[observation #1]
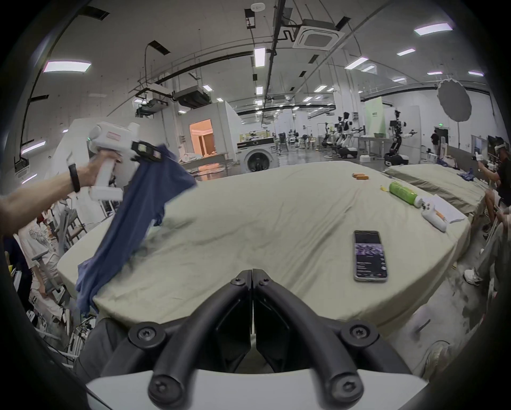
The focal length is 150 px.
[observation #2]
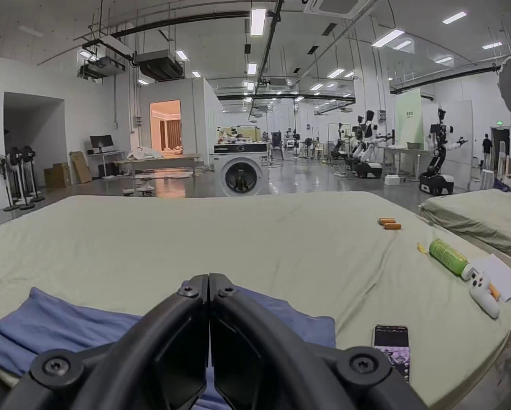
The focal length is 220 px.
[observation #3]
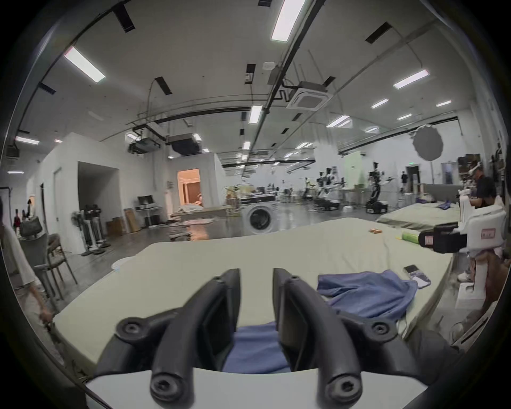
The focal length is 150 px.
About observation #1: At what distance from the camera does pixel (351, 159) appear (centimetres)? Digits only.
399.1
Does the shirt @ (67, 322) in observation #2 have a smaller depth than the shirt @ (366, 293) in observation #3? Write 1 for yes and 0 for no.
1
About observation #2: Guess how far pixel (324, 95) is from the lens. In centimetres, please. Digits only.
769.8
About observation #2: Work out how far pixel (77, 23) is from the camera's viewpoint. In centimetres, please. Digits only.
353.3
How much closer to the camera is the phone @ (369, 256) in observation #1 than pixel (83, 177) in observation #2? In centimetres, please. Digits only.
420.5
